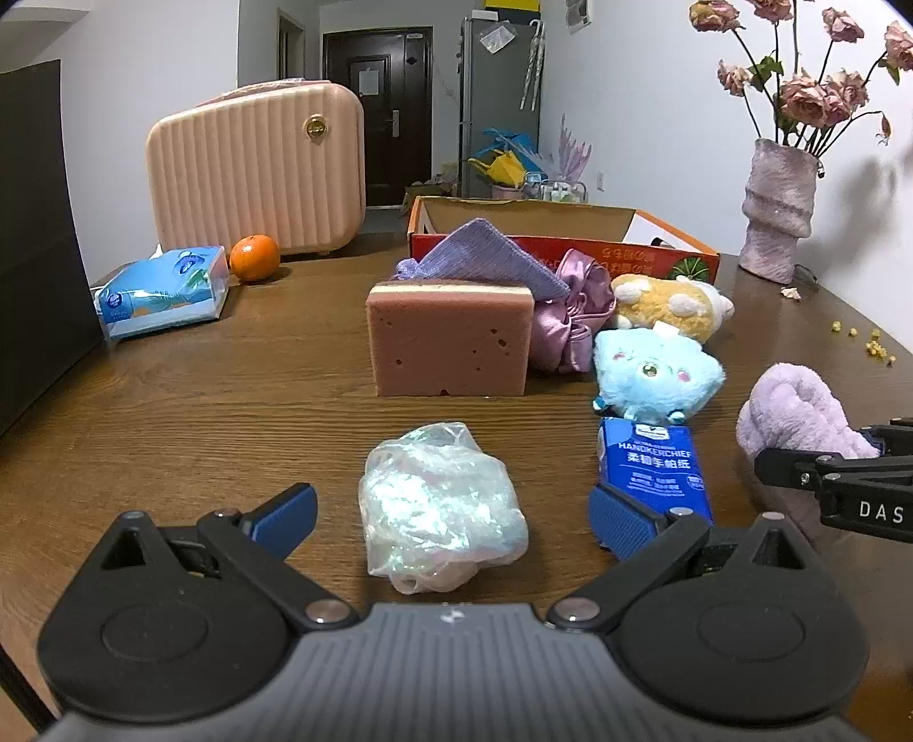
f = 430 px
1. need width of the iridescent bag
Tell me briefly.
That'd be about 0.059 m.
